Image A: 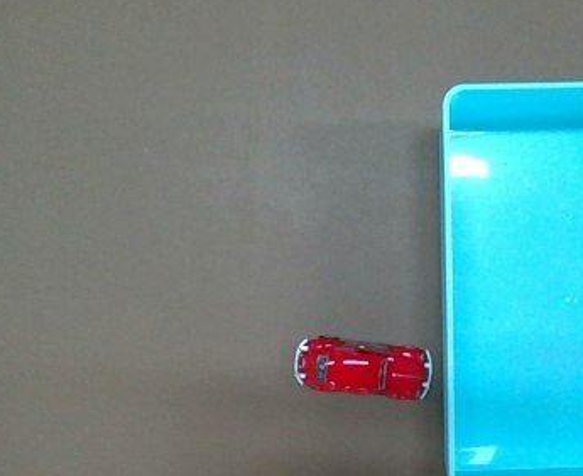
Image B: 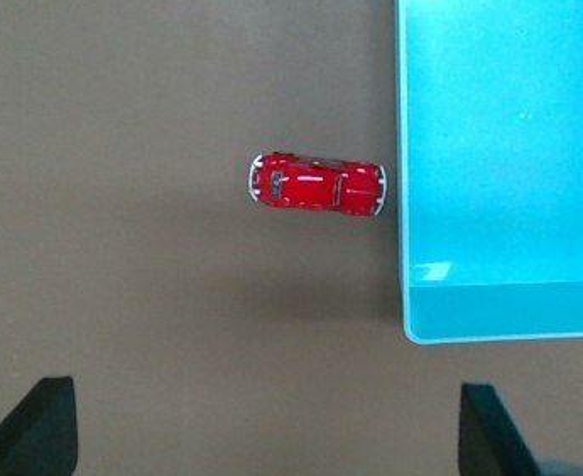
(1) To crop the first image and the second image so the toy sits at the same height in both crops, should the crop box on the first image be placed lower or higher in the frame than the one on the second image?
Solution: lower
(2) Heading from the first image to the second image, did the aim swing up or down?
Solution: down
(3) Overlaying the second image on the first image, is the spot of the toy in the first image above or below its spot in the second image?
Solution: below
